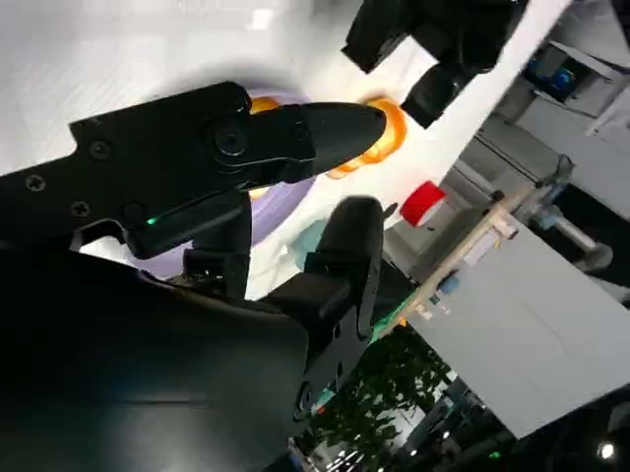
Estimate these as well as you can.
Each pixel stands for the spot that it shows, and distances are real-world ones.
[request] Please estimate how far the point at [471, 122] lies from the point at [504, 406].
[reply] 2.13 m
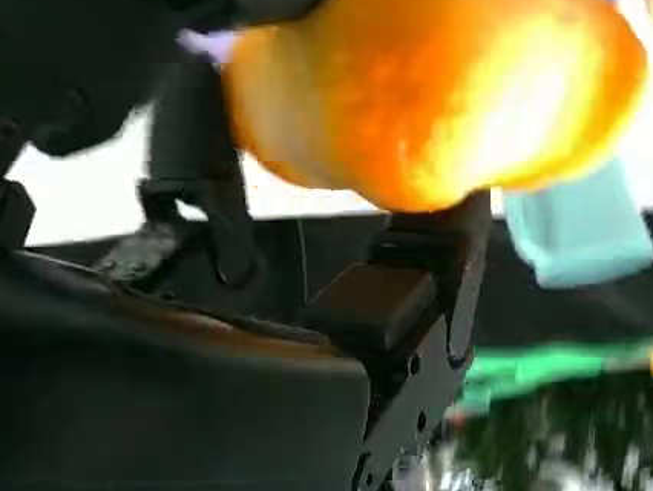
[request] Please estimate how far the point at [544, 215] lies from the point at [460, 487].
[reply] 4.27 m
